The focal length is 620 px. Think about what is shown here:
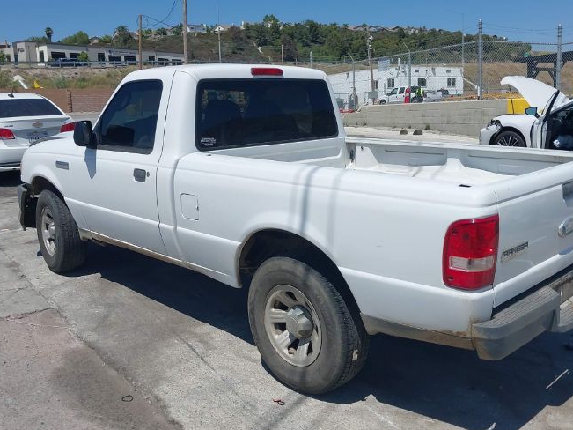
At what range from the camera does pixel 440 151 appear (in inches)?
199

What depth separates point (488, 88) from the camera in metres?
20.8

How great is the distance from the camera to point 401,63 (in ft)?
97.4

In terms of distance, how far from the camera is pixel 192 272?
630 cm

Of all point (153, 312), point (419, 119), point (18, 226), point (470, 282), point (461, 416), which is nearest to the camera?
point (470, 282)

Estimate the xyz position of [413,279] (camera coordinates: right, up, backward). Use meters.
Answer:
(0.64, -0.33, -3.15)

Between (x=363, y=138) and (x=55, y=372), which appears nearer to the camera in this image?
(x=55, y=372)

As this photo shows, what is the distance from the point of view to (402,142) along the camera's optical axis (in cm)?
529

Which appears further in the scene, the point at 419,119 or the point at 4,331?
the point at 419,119

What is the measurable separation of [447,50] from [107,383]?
18.5 m

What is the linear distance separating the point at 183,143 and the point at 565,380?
3038 mm

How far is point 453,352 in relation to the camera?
4.53 m

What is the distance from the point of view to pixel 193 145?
4500 millimetres

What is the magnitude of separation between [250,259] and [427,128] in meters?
17.5

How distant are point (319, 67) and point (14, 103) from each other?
2183 centimetres

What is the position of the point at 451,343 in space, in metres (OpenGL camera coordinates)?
(0.84, -0.65, -3.18)

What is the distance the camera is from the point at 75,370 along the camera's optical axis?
4.29 m

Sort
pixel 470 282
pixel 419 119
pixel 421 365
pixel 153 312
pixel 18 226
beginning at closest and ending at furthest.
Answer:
pixel 470 282
pixel 421 365
pixel 153 312
pixel 18 226
pixel 419 119

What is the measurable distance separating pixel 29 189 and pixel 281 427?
416 centimetres

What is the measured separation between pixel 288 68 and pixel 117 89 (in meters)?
1.43

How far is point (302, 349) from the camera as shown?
152 inches

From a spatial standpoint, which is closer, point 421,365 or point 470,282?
point 470,282

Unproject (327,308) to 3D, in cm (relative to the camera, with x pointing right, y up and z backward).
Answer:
(24, -53, -354)
